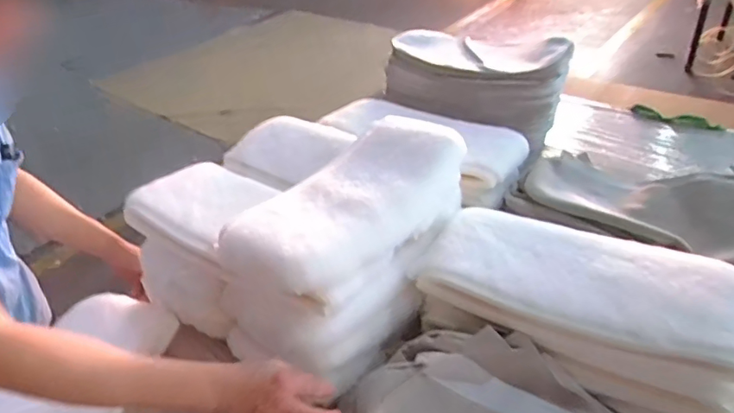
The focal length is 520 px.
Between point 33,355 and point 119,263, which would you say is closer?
point 33,355

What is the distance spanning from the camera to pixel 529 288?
781 millimetres

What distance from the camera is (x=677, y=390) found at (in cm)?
69.8

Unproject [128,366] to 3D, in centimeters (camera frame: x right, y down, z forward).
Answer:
(-28.8, 19.3, 62.7)

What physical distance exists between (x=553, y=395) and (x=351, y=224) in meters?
0.388

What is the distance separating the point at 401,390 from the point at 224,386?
10.19 inches

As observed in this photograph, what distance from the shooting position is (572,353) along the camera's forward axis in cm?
76.1

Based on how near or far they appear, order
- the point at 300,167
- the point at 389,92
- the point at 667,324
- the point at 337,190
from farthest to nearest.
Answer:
the point at 389,92 > the point at 300,167 > the point at 337,190 > the point at 667,324

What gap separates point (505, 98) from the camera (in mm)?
1290

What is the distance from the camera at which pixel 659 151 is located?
1374 millimetres

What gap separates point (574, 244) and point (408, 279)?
275mm

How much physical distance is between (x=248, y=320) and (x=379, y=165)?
13.49 inches

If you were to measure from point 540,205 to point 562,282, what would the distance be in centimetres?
26.0

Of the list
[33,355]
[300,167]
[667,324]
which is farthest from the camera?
[300,167]

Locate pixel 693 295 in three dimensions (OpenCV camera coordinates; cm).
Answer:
(44.8, 12.3, 71.4)

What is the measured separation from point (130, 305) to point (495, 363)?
0.666 meters

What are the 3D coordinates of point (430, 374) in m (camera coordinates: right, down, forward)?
(0.096, 0.255, 0.790)

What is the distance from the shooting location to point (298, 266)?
0.718 meters

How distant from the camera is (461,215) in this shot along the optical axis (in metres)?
0.910

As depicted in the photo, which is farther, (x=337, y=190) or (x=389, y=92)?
(x=389, y=92)

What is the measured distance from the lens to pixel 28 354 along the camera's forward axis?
58.0 cm

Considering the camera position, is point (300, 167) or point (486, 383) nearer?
point (486, 383)

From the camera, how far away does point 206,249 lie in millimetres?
833
